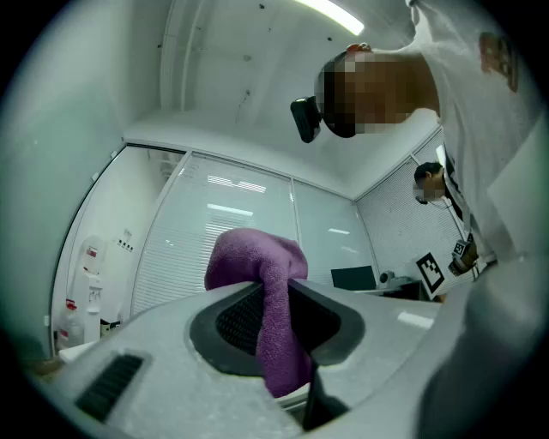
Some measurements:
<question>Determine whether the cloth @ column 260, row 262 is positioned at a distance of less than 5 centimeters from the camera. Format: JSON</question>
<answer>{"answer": false}</answer>
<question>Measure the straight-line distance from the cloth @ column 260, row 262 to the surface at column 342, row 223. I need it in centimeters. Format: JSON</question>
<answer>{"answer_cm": 178.4}</answer>
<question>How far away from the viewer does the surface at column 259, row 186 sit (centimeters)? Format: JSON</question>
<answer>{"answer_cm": 137.3}</answer>
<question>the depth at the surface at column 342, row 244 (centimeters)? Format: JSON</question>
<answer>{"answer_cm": 143.4}</answer>
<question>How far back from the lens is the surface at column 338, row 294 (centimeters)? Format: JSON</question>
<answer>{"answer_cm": 7.0}</answer>
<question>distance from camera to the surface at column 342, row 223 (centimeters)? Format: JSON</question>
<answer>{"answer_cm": 162.8}</answer>
